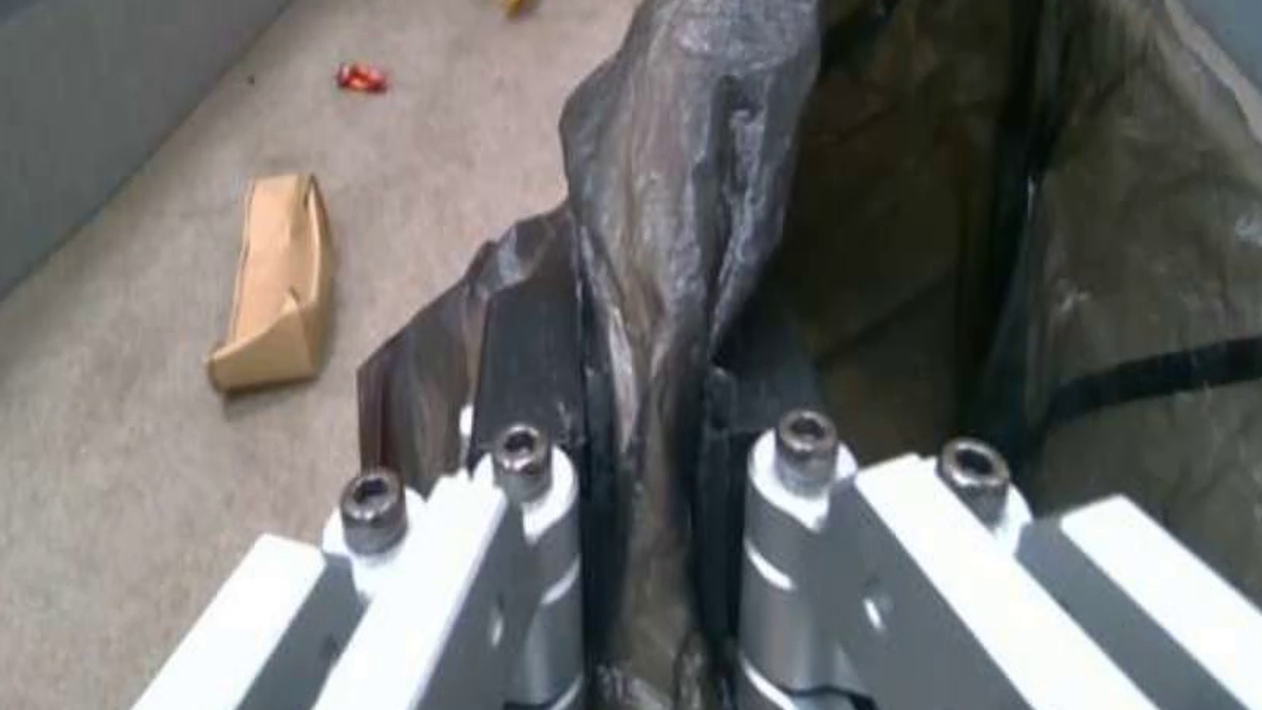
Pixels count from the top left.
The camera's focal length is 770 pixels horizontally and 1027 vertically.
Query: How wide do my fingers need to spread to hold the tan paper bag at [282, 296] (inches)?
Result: 3.3 in.
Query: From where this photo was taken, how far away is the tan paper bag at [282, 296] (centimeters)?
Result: 65.6 cm.
